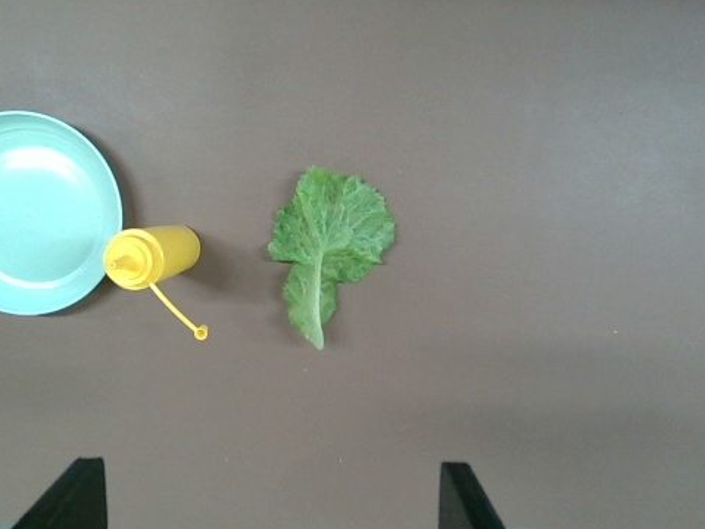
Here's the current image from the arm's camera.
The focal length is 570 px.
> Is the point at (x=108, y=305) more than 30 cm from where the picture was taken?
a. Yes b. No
a
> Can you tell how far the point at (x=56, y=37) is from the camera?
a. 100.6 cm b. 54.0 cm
b
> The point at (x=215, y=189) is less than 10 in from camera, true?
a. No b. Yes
a
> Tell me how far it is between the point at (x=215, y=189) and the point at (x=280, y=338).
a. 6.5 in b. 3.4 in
a
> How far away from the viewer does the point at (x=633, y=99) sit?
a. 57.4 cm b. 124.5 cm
a
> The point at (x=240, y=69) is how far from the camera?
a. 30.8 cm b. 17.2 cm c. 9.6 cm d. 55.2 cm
d
